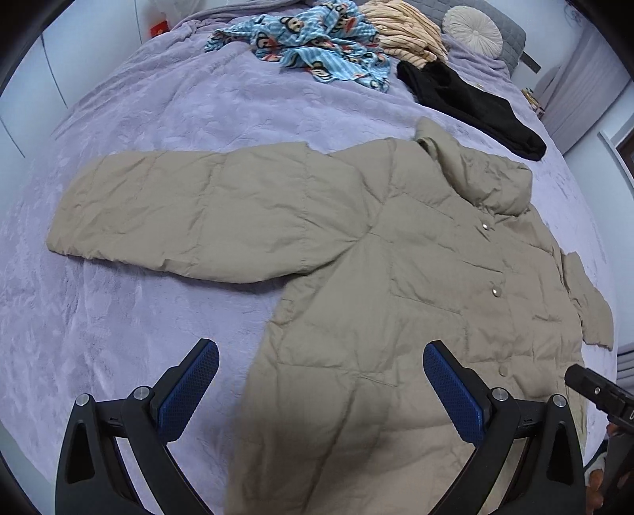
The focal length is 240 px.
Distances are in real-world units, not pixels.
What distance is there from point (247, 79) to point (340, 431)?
1.766 feet

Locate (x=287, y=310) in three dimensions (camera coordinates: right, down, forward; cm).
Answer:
(-2.6, 3.5, 20.5)

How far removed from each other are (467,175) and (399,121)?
6.70 inches

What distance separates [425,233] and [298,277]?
0.494 feet

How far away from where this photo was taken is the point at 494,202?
0.28 m

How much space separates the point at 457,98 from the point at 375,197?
0.43 m

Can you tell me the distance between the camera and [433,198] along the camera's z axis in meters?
0.27

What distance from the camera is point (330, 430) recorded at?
0.16 m

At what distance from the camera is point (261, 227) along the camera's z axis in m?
0.21

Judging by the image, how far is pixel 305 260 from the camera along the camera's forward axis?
209mm

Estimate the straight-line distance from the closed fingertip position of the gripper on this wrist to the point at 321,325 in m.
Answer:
0.07

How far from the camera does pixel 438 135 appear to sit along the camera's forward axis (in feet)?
0.93

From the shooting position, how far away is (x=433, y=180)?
0.888 ft

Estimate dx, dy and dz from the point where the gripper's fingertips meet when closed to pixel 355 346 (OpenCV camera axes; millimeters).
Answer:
(31, 29, 64)

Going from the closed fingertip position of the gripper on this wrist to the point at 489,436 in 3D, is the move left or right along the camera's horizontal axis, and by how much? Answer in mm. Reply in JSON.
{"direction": "right", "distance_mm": 49}

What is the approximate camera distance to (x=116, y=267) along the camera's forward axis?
0.20m

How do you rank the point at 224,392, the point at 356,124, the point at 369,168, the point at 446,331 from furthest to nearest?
the point at 356,124
the point at 369,168
the point at 446,331
the point at 224,392

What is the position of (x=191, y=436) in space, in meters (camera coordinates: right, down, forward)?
(-0.111, 0.147, 0.157)

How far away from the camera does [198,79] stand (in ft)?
1.12

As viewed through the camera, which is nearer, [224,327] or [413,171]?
[224,327]

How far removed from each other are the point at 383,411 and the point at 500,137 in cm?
67.4

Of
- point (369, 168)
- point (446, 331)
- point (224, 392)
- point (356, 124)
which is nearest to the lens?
point (224, 392)

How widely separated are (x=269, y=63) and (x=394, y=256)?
49.7 centimetres

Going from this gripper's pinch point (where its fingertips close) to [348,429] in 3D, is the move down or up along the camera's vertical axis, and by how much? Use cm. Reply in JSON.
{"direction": "down", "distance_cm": 9.2}

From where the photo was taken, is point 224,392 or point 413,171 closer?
point 224,392

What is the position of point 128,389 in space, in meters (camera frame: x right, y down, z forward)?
(-0.183, 0.115, 0.161)

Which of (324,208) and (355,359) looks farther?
(324,208)
